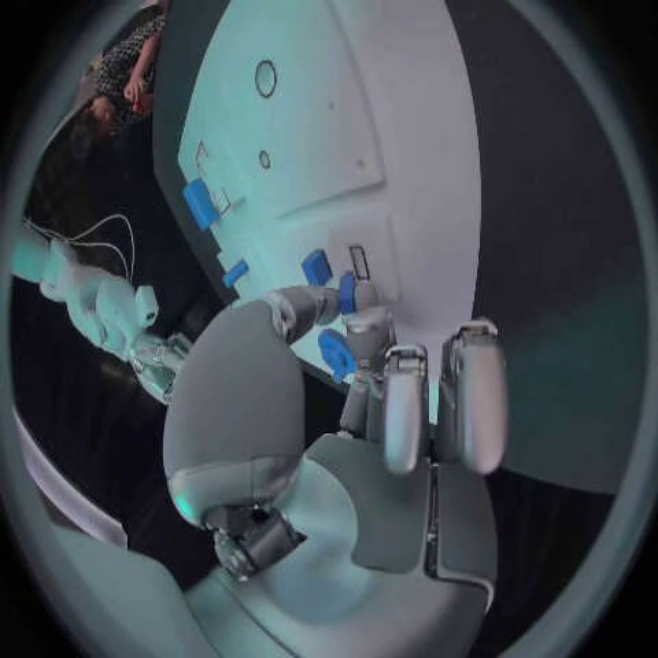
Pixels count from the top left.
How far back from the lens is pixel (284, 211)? Estimated at 145 millimetres.
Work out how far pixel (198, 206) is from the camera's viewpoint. Roughly 205 millimetres.
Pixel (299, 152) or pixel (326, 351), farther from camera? Pixel (326, 351) is the more distant one.
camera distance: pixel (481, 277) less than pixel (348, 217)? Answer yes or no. yes
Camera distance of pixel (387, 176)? That's 90 millimetres.
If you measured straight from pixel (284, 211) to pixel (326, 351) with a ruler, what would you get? roughly 142 millimetres
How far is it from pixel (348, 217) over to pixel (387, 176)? The distance is about 36 millimetres.
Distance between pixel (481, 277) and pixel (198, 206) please approx 327 millimetres
